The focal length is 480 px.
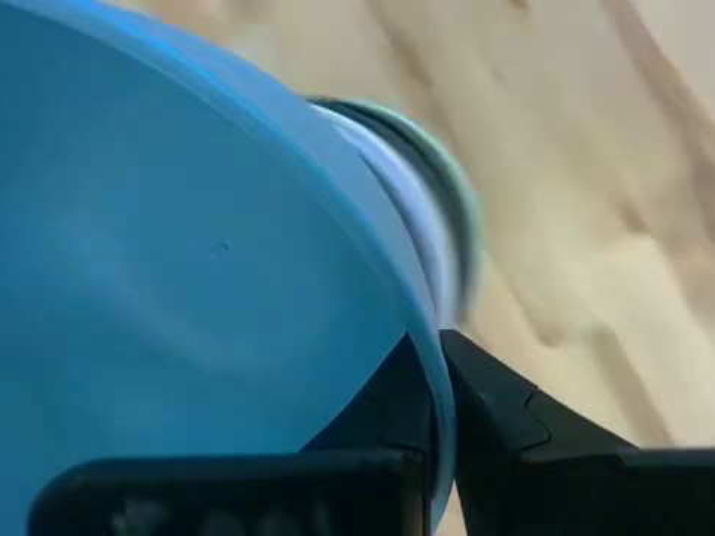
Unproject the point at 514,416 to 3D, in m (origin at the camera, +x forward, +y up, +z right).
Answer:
(0.066, -0.021, 0.022)

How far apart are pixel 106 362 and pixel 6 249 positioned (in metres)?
0.039

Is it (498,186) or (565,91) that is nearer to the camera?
(565,91)

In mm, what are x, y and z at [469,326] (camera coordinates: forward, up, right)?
(329, -40, 78)

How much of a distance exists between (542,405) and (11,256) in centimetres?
13.7

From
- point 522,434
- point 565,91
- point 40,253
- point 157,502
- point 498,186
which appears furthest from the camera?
point 498,186

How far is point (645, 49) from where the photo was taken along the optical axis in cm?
24.2

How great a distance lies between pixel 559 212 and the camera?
28.4cm

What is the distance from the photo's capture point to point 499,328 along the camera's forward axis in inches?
12.64

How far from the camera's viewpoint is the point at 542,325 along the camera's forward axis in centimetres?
30.9

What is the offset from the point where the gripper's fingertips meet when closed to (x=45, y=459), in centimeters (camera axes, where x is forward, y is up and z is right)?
(3.8, -3.7, -10.9)

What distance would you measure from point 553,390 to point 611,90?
19.3cm

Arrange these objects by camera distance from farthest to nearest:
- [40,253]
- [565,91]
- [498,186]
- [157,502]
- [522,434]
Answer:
[498,186], [565,91], [40,253], [522,434], [157,502]

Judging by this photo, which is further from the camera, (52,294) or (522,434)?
(52,294)

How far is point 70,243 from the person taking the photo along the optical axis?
5.26 inches

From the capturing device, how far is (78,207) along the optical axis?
0.128 m

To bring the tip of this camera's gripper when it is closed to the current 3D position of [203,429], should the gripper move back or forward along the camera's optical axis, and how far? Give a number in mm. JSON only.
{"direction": "forward", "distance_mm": 38}

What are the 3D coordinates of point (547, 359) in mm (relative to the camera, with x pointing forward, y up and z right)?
(314, -61, 127)

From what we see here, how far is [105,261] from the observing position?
13.6 cm

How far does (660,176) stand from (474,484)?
9.81 inches

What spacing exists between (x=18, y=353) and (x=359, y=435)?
0.125m

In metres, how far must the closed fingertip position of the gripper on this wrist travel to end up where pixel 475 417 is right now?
0.032

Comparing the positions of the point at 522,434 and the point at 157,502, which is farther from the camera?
the point at 522,434

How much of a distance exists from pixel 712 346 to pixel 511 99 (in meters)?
0.190

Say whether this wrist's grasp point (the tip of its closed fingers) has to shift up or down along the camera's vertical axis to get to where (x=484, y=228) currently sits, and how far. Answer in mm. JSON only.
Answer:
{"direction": "up", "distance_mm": 43}

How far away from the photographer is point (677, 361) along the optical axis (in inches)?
11.07

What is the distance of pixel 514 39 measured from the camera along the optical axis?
0.266 m
